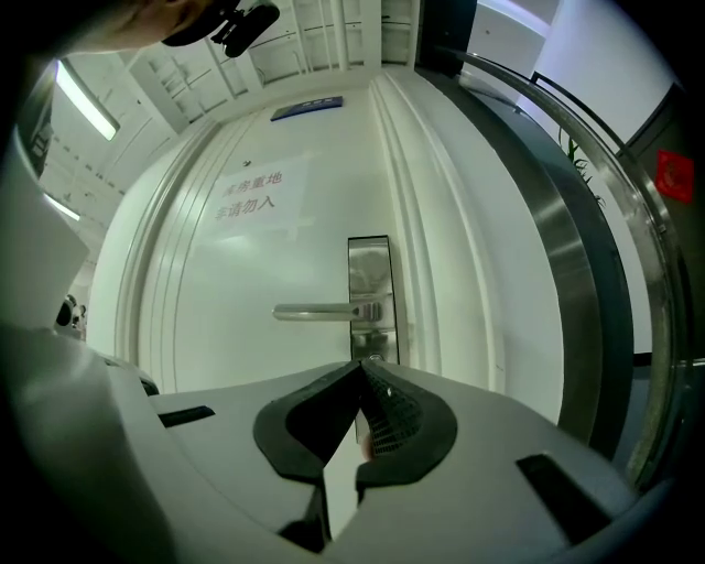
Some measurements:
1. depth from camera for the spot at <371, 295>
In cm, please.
approximately 24 cm
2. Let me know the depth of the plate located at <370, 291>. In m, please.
approximately 0.24 m
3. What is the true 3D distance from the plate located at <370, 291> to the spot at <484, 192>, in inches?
approximately 11 in
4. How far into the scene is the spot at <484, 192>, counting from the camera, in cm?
approximately 25 cm
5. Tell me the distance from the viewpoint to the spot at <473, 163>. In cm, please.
approximately 27 cm
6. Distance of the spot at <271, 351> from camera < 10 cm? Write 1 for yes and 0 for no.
0
